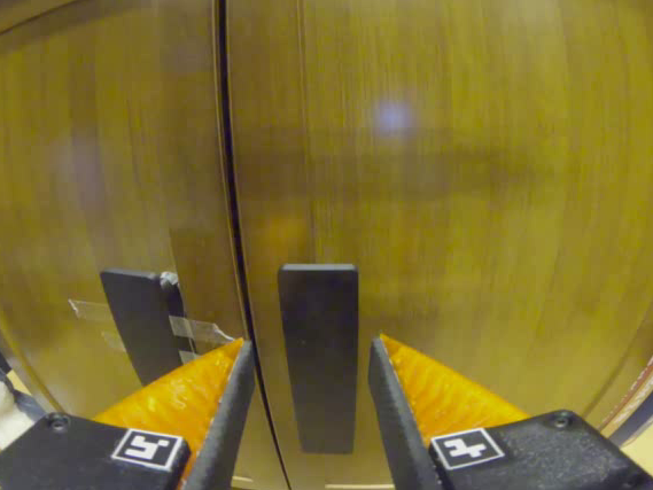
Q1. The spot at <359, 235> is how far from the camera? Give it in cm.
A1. 16.3cm.

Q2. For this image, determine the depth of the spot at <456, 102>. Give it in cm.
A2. It's 13.8cm away.

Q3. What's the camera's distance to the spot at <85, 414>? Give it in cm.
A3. 26.0cm from the camera.

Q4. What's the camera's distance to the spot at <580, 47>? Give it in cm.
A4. The spot at <580, 47> sits about 12.0cm away.

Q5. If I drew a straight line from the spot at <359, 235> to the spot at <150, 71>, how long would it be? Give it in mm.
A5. I get 126mm.

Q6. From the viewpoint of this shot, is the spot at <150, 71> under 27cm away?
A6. Yes.

